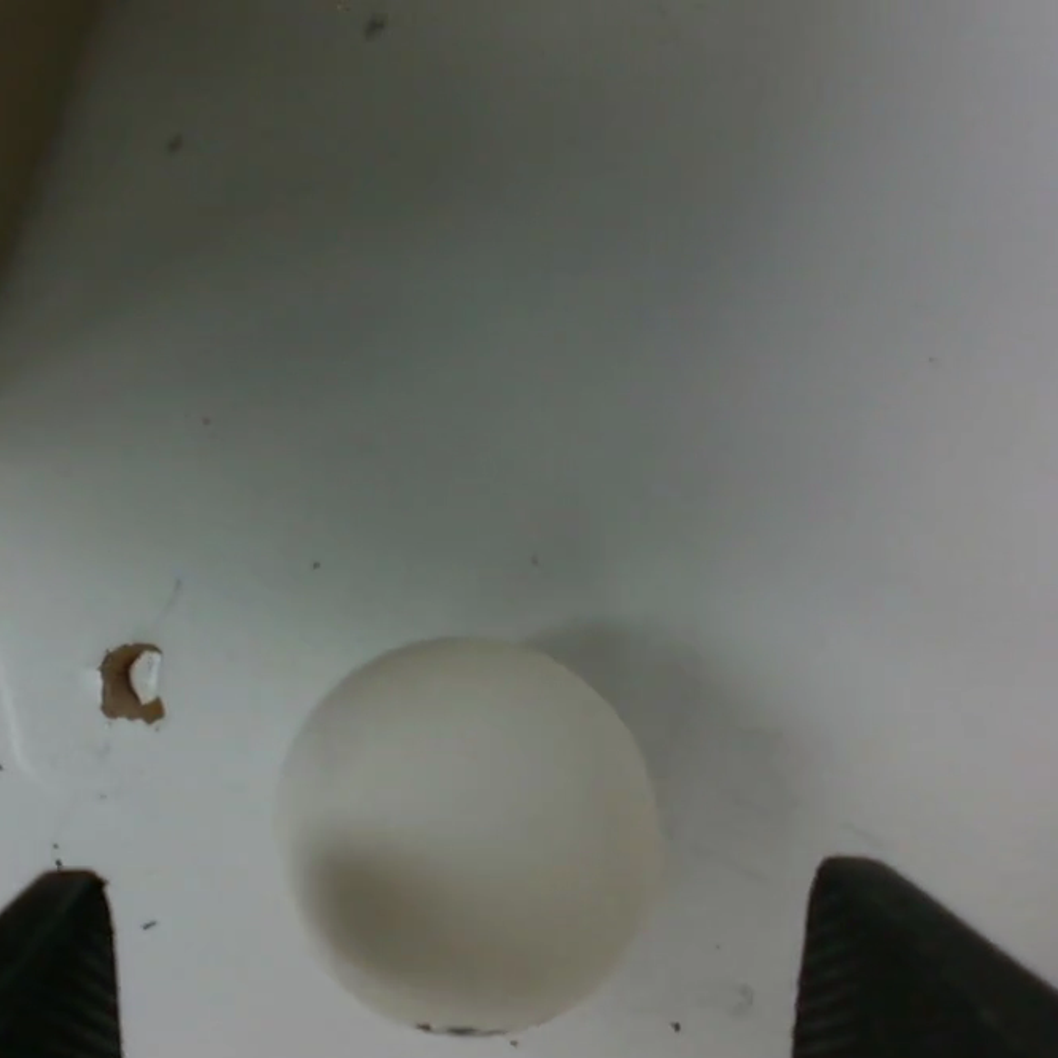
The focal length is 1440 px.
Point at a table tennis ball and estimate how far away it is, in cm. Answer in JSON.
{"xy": [471, 845], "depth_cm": 14.1}
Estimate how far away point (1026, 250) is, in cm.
17.6
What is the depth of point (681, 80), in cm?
18.0
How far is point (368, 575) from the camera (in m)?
0.17
